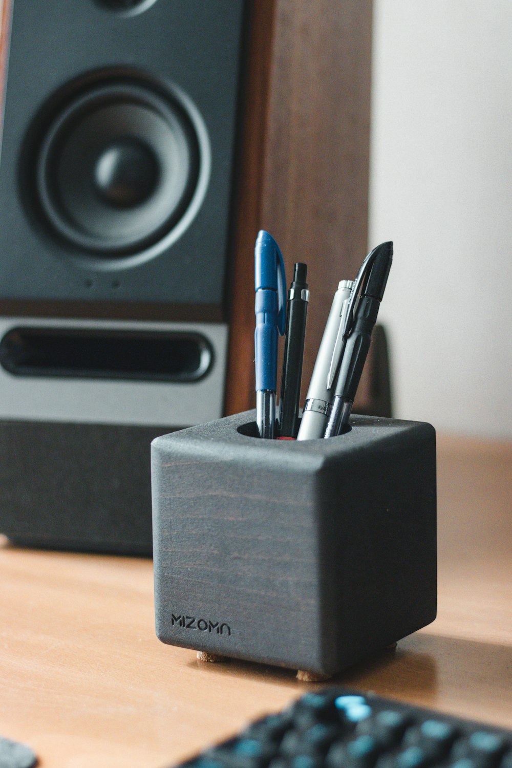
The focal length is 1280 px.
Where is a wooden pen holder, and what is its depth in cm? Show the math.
Pixel: (294, 540)
Edges: (153, 549), (434, 531)
Apparent size = √((434 − 153)² + (549 − 531)²) = 282 px
Actual size ≈ 10.5 cm
Depth = focal length × actual size / apparent size = 1280 × 10.5 / 282 = 47.7 cm
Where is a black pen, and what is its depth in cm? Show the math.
Pixel: (359, 333)
Edges: (333, 435), (382, 243)
Apparent size = √((382 − 333)² + (435 − 243)²) = 198 px
Actual size ≈ 7.9 cm
Depth = focal length × actual size / apparent size = 1280 × 7.9 / 198 = 51.1 cm
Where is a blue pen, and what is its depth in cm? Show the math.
Pixel: (268, 326)
Edges: (264, 437), (268, 233)
Apparent size = √((268 − 264)² + (437 − 233)²) = 204 px
Actual size ≈ 8.4 cm
Depth = focal length × actual size / apparent size = 1280 × 8.4 / 204 = 52.7 cm
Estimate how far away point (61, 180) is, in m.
0.65
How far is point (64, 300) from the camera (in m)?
0.64
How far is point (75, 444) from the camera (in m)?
0.63
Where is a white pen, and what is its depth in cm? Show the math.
Pixel: (321, 371)
Edges: (307, 439), (343, 280)
Apparent size = √((343 − 307)² + (439 − 280)²) = 163 px
Actual size ≈ 6.6 cm
Depth = focal length × actual size / apparent size = 1280 × 6.6 / 163 = 51.8 cm
